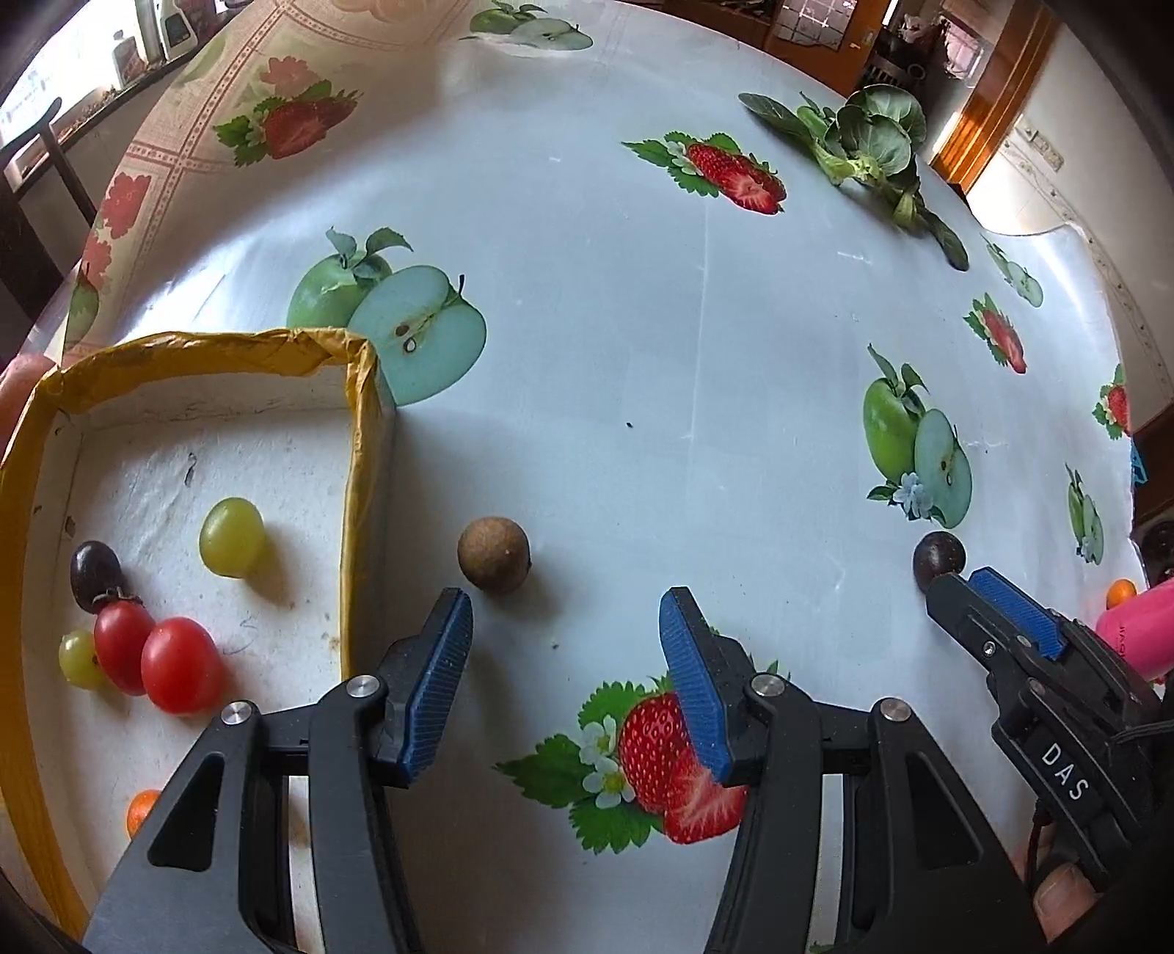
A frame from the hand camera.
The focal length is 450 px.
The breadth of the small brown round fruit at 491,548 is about 0.020 metres.
